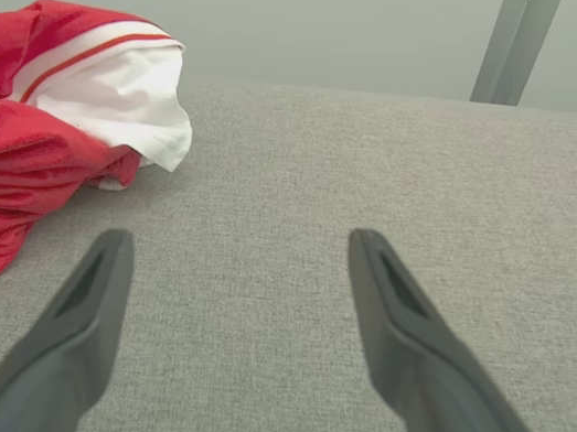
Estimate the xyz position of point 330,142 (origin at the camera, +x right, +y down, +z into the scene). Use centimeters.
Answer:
(2.9, -5.3, 39.1)

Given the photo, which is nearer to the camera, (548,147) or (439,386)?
(439,386)

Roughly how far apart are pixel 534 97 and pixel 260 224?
669 millimetres

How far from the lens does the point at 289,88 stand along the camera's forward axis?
489mm

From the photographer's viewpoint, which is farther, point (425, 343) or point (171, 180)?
point (171, 180)

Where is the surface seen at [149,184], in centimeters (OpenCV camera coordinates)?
(-8.5, -2.0, 32.4)

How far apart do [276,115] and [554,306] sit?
23.5 cm

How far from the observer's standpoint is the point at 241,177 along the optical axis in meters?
0.34

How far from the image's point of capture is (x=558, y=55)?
0.79 m

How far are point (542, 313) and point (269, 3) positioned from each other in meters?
0.59

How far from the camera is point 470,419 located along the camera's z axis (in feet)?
0.23

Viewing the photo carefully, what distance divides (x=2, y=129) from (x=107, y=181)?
89 mm

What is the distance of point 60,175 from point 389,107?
30.3 cm

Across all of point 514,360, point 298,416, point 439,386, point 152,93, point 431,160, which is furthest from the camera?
point 431,160

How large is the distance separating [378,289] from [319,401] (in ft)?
0.50

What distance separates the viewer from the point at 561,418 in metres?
0.23

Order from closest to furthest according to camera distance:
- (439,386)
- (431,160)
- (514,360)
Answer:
1. (439,386)
2. (514,360)
3. (431,160)

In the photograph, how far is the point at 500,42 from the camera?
781 millimetres

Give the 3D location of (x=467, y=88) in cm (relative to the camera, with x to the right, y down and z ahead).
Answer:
(25.8, -18.6, 81.6)

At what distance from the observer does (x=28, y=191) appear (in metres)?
0.25

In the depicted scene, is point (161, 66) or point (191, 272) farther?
point (161, 66)

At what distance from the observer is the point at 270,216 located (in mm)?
312

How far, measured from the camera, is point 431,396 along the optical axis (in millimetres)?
73
